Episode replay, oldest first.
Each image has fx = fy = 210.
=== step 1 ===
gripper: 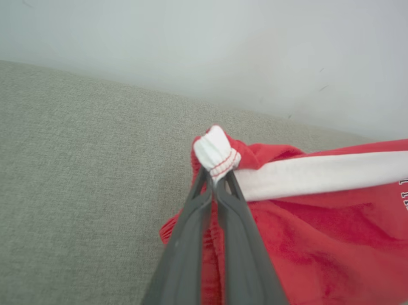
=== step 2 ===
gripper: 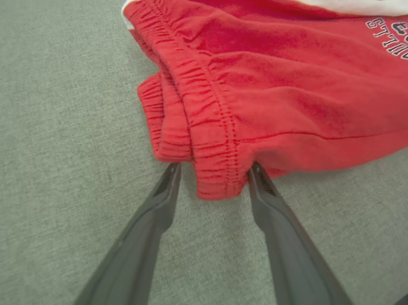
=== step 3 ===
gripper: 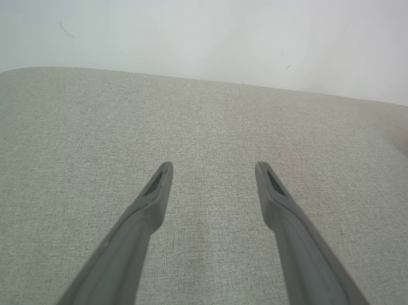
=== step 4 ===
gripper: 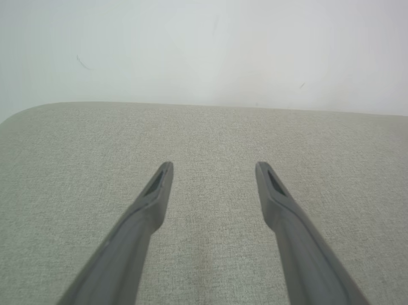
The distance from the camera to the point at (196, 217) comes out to 22cm.
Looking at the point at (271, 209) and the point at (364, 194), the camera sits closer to the point at (271, 209).
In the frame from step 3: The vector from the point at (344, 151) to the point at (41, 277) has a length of 37cm.
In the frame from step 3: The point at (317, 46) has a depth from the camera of 54cm.
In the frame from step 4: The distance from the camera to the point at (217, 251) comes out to 19cm.
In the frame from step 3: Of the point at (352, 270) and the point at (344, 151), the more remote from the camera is the point at (344, 151).
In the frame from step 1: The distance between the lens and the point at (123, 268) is 13cm.
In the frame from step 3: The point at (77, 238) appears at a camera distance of 17cm.
